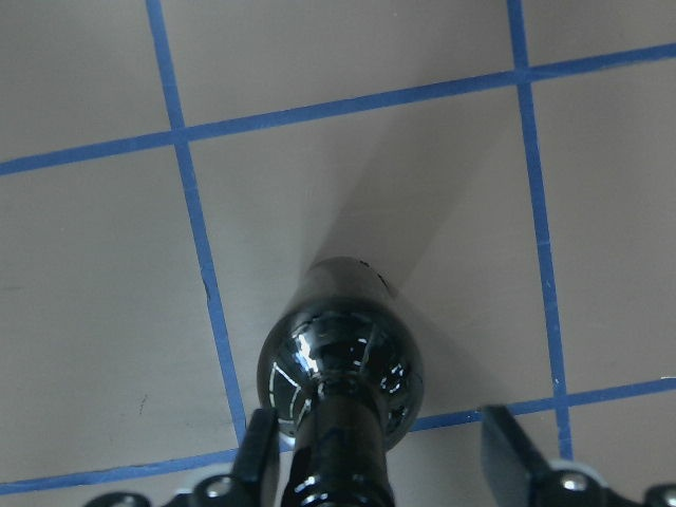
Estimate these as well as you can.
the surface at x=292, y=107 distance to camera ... 34 centimeters
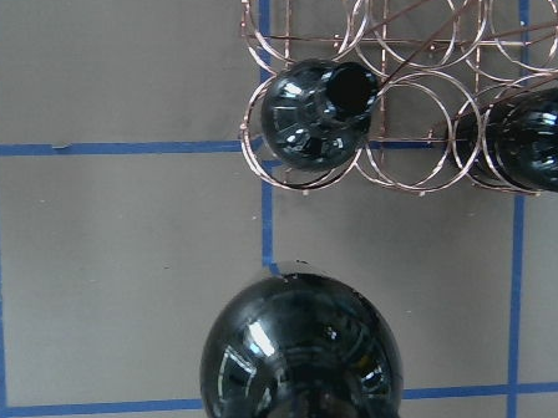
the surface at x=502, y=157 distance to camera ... 41 centimeters
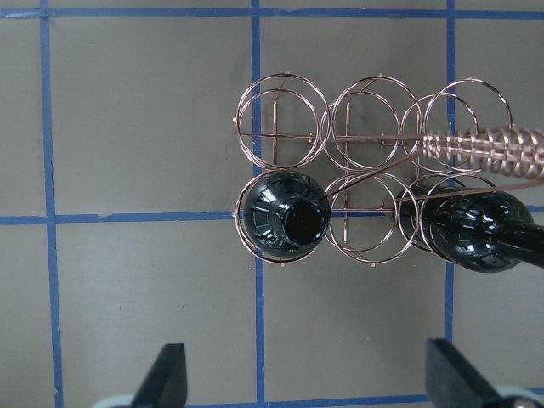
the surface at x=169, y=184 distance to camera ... 46 centimeters
